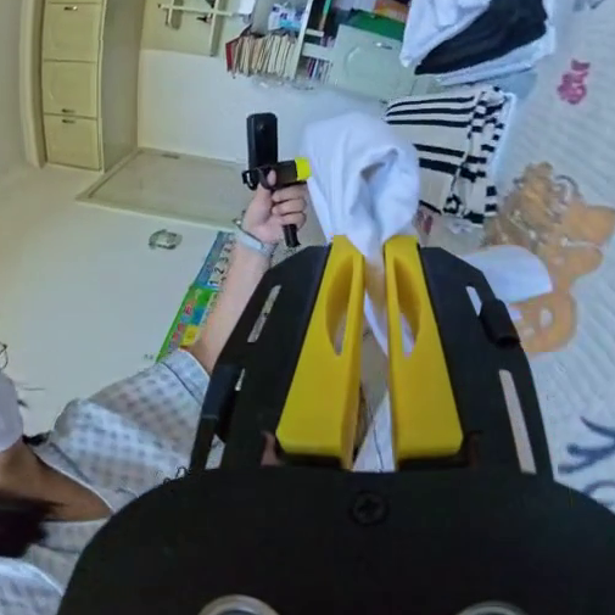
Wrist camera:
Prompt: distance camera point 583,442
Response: It's roughly 18.3 cm from the lens.

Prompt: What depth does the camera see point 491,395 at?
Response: The camera is 6.5 cm from point 491,395.

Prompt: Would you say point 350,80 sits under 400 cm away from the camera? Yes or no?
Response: yes

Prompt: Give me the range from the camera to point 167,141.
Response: Around 246.8 cm.

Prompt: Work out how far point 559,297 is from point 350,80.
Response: 188.1 cm

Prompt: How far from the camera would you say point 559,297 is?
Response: Estimated at 22.7 cm.

